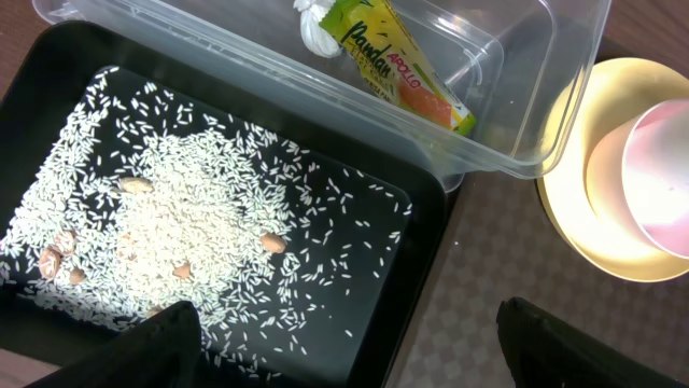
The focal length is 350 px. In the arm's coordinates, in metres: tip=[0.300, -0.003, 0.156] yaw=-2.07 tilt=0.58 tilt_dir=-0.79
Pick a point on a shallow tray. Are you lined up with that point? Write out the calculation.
Shallow tray: pixel (59, 80)
Spot straight below the gripper: (303, 260)
Offset right in the image ≈ -0.160 m
Offset up in the image ≈ 0.118 m
Image right, in the arm's axes = (cos(yaw), sin(yaw)) = (cos(-2.07), sin(-2.07)) = (-0.479, -0.878)
Image up, in the arm's axes = (-sin(yaw), cos(yaw)) = (0.878, -0.479)
Move = offset right × image right + offset up × image up = -0.160 × (-0.479, -0.878) + 0.118 × (0.878, -0.479) = (0.180, 0.084) m
New position = tip + move = (0.300, -0.003) + (0.180, 0.084) = (0.480, 0.081) m
Distance to move = √(0.180² + 0.084²) = 0.199 m
Lined up (within 0.02 m)? 0.199 ≥ 0.02, so no
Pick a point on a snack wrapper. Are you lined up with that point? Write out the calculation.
Snack wrapper: pixel (401, 67)
Spot straight below the gripper: (303, 260)
Offset right in the image ≈ 0.065 m
Offset up in the image ≈ 0.138 m
Image right, in the arm's axes = (cos(yaw), sin(yaw)) = (cos(-2.07), sin(-2.07)) = (-0.479, -0.878)
Image up, in the arm's axes = (-sin(yaw), cos(yaw)) = (0.878, -0.479)
Move = offset right × image right + offset up × image up = 0.065 × (-0.479, -0.878) + 0.138 × (0.878, -0.479) = (0.090, -0.123) m
New position = tip + move = (0.300, -0.003) + (0.090, -0.123) = (0.390, -0.126) m
Distance to move = √(0.090² + (-0.123)²) = 0.152 m
Lined up (within 0.02 m)? 0.152 ≥ 0.02, so no
